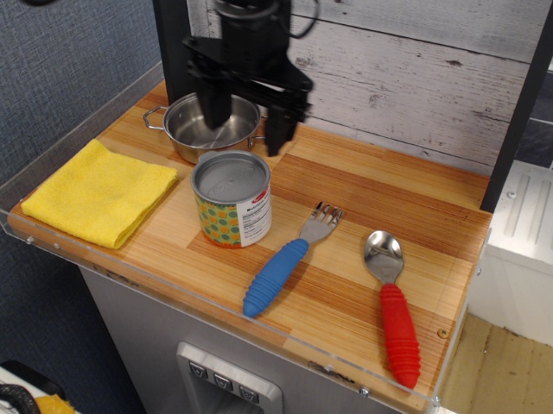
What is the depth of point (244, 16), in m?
0.31
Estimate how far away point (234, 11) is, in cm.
31.6
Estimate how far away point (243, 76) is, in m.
0.35
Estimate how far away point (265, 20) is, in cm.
31.9
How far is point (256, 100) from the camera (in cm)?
37.3
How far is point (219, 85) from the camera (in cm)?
38.4
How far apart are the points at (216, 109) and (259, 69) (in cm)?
6.4
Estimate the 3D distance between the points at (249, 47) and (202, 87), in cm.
6.1
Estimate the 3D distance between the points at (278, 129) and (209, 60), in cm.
7.3
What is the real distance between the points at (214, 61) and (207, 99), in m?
0.03
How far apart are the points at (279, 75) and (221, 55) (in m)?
0.05
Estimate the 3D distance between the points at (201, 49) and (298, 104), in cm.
8.0
